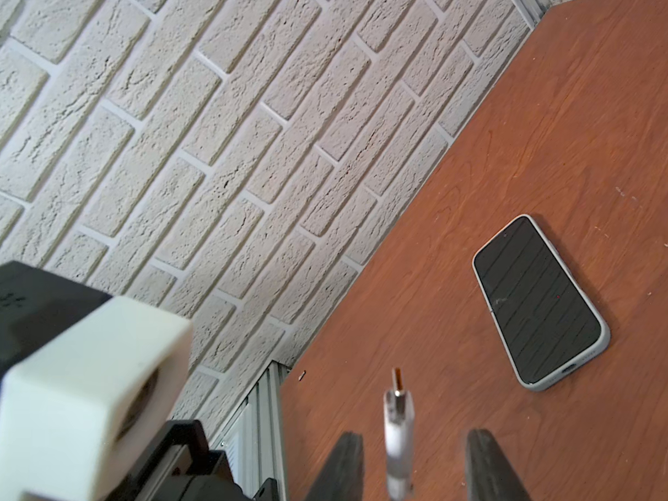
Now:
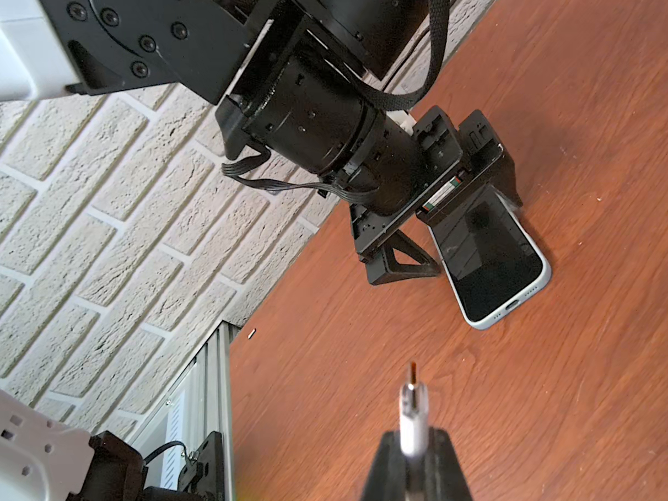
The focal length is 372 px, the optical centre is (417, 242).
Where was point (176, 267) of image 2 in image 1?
[229, 311]
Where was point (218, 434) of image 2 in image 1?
[274, 481]
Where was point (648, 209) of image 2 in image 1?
out of view
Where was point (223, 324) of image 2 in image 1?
[273, 364]
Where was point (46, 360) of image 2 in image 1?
hidden
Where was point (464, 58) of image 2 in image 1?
[502, 93]
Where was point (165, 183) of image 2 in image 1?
[220, 232]
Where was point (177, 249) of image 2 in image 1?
[230, 294]
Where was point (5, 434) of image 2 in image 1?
moved
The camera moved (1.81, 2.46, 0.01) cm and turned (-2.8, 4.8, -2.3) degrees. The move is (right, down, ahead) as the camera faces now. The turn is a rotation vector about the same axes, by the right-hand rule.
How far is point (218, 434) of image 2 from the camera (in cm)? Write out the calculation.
In image 1: (274, 481)
Lens distortion: small, but non-square pixels can throw off triangulation
Estimated depth ≈ 44.8 cm
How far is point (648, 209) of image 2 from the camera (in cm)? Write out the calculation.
In image 1: out of view, so can't triangulate
Estimated depth ≈ 24.6 cm
